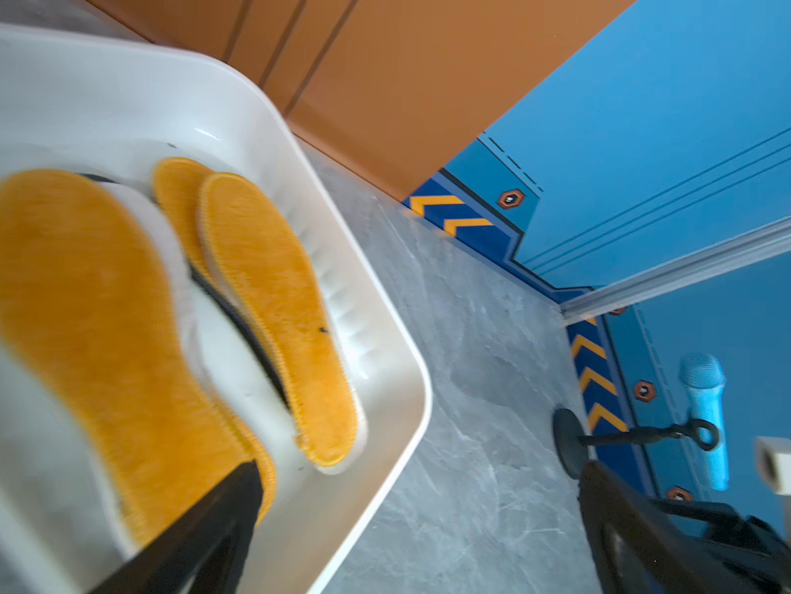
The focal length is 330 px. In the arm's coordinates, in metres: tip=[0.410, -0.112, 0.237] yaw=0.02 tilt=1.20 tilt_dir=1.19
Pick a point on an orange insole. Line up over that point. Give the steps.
Orange insole: at (72, 281)
Spot straight below the gripper: (198, 501)
Error right in the image ≈ -0.107 m
Error up in the image ≈ 0.097 m
Image right, in the arm's axes = (cos(yaw), sin(yaw)) = (cos(0.02), sin(0.02)) = (1.000, 0.020)
Image up, in the arm's axes = (-sin(yaw), cos(yaw)) = (-0.020, 1.000)
Move = error right * image right + error up * image up = -0.107 * (1.000, 0.020) + 0.097 * (-0.020, 1.000) = (-0.109, 0.095) m
Target = tip + move = (0.410, -0.112) + (-0.109, 0.095) = (0.301, -0.017) m
Distance to move = sqrt((-0.109)^2 + 0.095^2) = 0.145 m
Lined up to begin with (within 0.02 m)? 0.145 >= 0.02, so no
